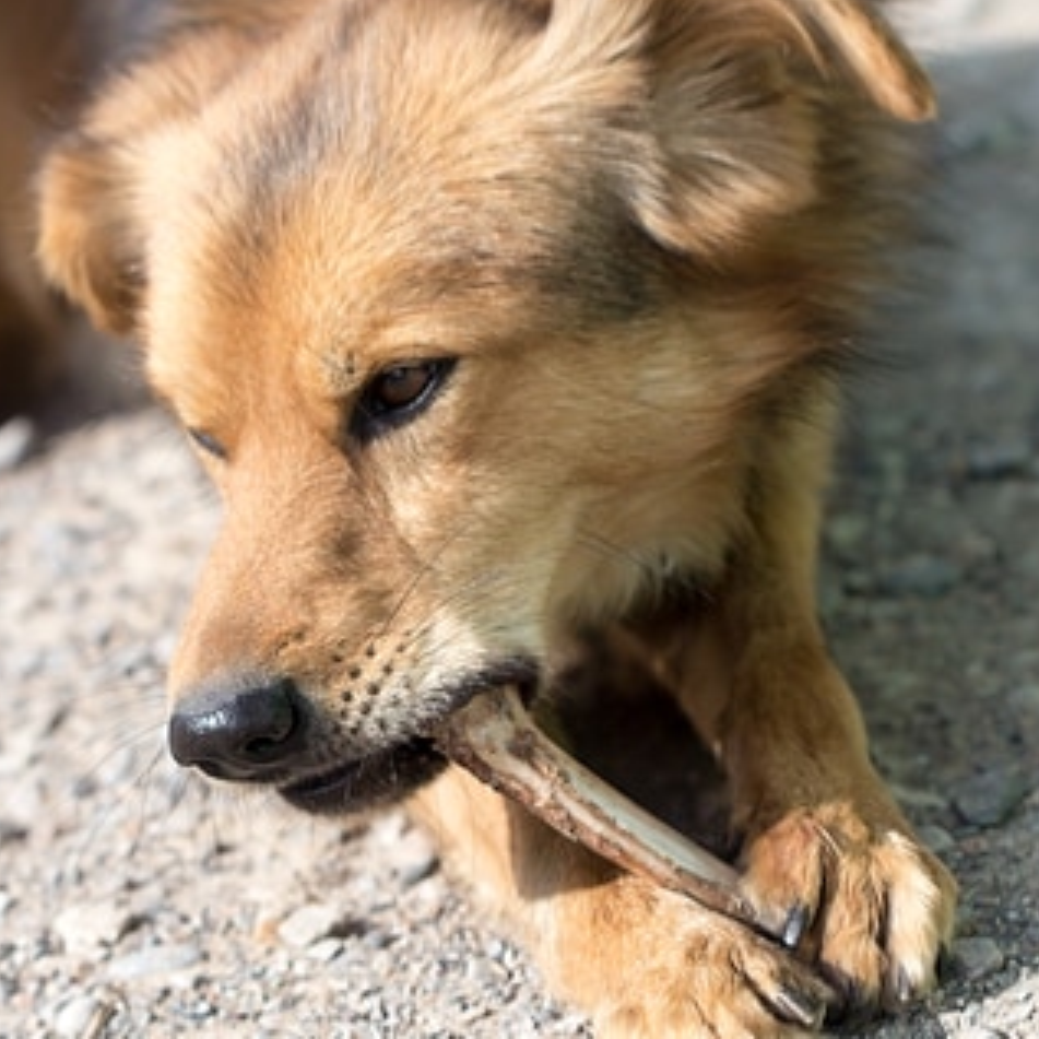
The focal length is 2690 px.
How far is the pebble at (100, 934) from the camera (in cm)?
377.5
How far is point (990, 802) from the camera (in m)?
3.646
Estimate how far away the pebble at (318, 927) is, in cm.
368.2
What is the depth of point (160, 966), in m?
3.668
